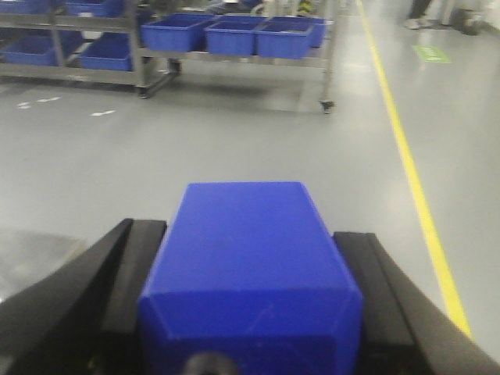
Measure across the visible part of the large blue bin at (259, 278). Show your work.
Real size ≈ 4.1 cm
Edges: (148, 278), (352, 278)
Apparent size = 352 − 148 = 204 px
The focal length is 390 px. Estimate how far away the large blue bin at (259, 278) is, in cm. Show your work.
Depth = focal length × real size / apparent size = 390 × 4.1 / 204 = 7.8 cm
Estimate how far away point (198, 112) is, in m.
2.631
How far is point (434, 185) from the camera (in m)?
1.997
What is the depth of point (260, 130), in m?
2.419
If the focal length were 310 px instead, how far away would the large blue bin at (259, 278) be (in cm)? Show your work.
Depth = focal length × real size / apparent size = 310 × 4.1 / 204 = 6.2 cm
